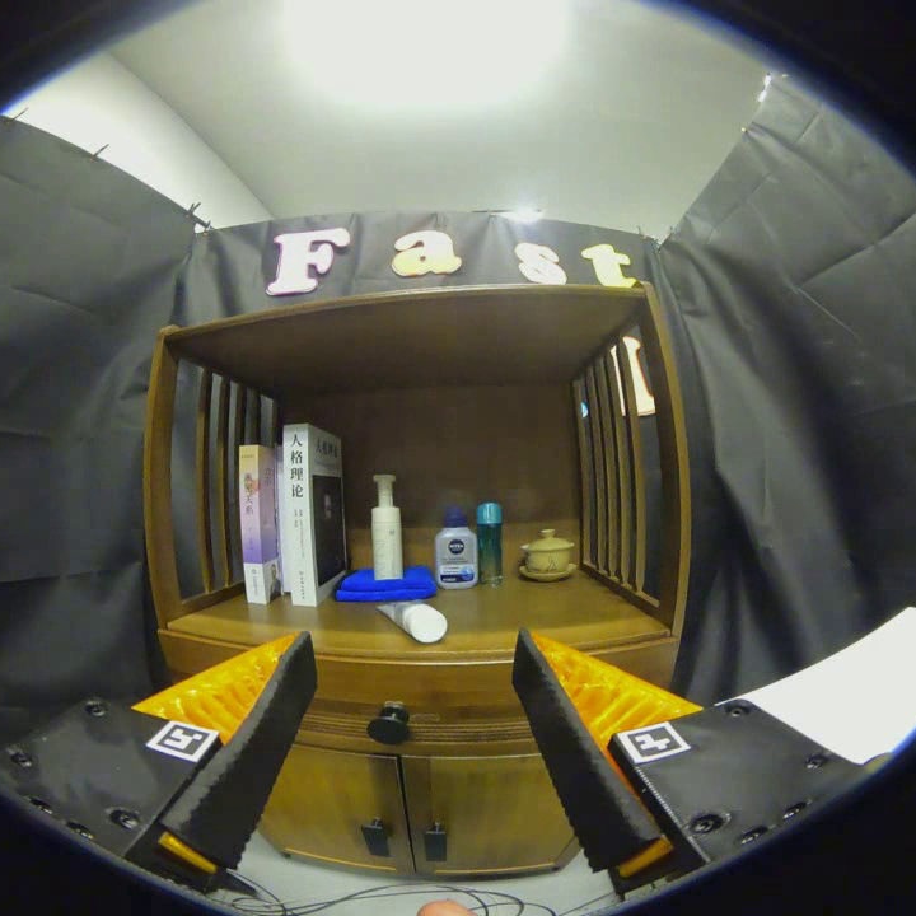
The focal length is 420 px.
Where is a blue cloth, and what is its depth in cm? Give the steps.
Pixel: (361, 587)
Edge pixels: (339, 588), (434, 581)
Span in pixels = √((434 − 339)² + (588 − 581)²) = 95 px
Actual span ≈ 12.8 cm
Distance from the camera = focal length × actual span ÷ span in pixels = 420 × 12.8 ÷ 95 = 56.6 cm
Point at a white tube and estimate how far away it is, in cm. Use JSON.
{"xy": [412, 615], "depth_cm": 37.5}
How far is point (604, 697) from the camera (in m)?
0.093
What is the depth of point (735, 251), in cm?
91.0
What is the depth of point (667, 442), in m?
0.345
